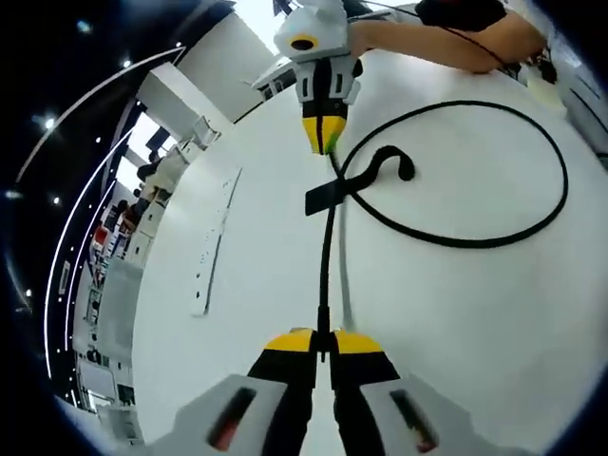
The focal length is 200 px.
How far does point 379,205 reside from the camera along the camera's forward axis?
171mm

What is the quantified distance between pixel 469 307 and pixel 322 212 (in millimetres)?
157

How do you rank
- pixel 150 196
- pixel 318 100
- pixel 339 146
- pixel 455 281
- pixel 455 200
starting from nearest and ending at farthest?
pixel 455 281 < pixel 455 200 < pixel 318 100 < pixel 339 146 < pixel 150 196

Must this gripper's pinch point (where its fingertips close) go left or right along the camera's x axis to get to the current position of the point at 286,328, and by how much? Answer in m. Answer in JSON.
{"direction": "left", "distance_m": 0.027}

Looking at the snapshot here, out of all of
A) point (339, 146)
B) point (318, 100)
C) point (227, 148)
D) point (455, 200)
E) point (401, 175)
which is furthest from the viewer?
point (227, 148)

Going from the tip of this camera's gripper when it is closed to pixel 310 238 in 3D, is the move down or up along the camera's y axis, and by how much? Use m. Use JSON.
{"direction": "up", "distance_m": 0.045}

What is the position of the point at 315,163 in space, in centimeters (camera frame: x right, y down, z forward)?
(-0.5, -9.0, 24.8)

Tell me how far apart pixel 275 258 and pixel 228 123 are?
15.126 ft

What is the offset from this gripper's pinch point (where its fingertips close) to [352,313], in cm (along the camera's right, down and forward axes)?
(2.7, 0.9, 1.5)

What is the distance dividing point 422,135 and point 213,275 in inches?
12.74

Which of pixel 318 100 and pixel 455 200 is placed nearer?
pixel 455 200

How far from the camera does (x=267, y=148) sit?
355mm

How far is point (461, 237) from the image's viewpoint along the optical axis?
4.78 inches

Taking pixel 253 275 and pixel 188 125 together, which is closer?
pixel 253 275

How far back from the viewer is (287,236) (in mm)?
211

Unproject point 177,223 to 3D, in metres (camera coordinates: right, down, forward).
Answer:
(-0.416, -0.028, 0.476)

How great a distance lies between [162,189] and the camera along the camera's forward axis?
1.686 meters

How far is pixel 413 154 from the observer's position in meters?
0.177

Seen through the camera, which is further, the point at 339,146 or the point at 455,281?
the point at 339,146

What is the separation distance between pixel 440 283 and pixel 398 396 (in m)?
0.092

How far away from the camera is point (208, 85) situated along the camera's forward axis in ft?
10.789

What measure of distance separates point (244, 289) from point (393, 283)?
159mm

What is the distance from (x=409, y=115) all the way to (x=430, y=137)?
0.056 m

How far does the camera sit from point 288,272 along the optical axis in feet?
0.617

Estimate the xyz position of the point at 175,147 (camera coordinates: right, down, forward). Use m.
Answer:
(-1.614, -0.955, 1.649)

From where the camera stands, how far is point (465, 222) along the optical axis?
0.124 metres

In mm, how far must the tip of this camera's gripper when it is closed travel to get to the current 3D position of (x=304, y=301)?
42
